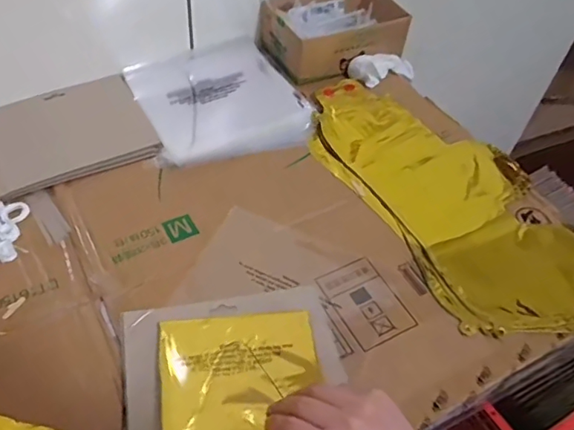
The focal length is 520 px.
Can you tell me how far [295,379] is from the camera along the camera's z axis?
0.465 meters

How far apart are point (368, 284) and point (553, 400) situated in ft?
1.379

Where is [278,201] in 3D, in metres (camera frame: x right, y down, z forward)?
(-0.011, -0.015, 0.616)

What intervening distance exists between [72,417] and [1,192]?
29.5 cm

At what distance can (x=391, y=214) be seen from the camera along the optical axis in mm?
621

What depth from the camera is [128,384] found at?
45.4cm

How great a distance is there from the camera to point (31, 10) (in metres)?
0.671

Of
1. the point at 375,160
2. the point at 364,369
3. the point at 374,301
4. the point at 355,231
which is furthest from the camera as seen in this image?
the point at 375,160

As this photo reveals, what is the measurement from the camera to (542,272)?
23.24 inches

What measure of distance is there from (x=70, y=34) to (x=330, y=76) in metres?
0.380

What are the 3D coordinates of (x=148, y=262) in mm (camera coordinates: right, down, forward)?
(-149, 51, 545)

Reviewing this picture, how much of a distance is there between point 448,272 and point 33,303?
17.02 inches

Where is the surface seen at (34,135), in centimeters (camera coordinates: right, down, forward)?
(-32.4, -10.2, 64.7)

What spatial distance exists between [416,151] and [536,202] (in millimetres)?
154

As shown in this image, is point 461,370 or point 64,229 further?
point 64,229

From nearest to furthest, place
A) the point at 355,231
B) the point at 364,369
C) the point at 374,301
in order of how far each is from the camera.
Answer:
the point at 364,369
the point at 374,301
the point at 355,231

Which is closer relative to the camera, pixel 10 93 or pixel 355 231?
pixel 355 231

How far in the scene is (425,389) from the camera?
49.2cm

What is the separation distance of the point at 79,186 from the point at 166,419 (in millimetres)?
319

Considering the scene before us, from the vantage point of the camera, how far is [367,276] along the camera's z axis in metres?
0.562

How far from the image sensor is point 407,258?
58.0 centimetres

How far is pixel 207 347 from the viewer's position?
0.471 metres

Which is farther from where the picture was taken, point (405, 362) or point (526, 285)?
point (526, 285)
